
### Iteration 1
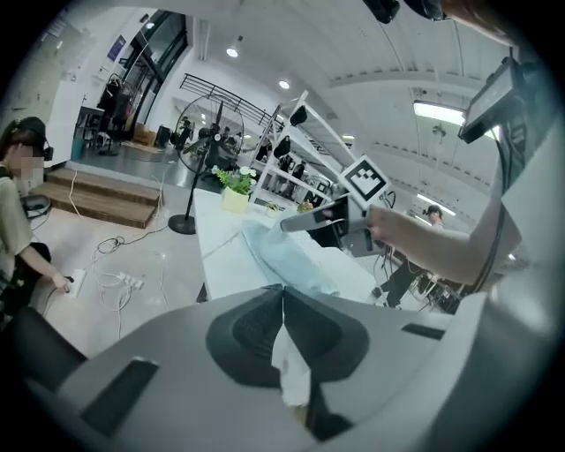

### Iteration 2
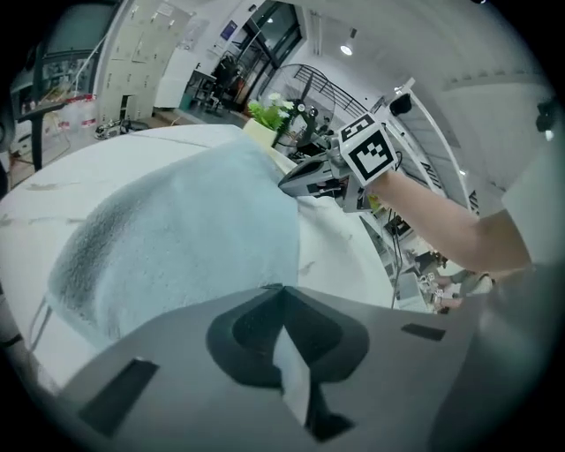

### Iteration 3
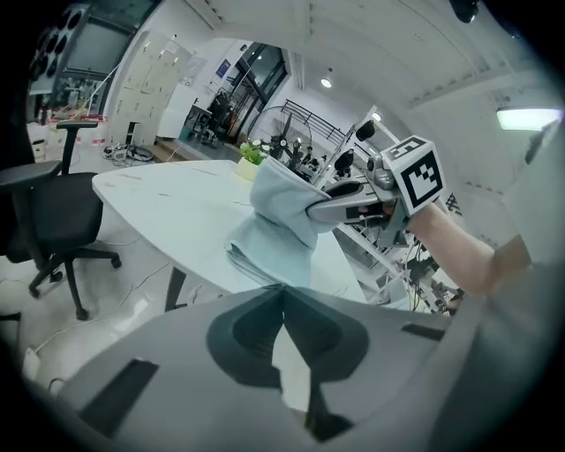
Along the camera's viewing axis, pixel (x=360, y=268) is 217.1 cm out.
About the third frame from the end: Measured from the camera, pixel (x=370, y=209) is 20.0 cm away.
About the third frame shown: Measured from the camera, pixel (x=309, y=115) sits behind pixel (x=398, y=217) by 560.9 cm.
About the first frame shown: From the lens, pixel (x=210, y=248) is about 27.0 cm away.
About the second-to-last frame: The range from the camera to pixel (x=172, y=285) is 8.5 cm.
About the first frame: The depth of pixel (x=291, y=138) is 136.0 cm.
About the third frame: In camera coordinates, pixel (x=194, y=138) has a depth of 268.1 cm.
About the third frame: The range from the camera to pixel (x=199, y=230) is 20.8 cm.
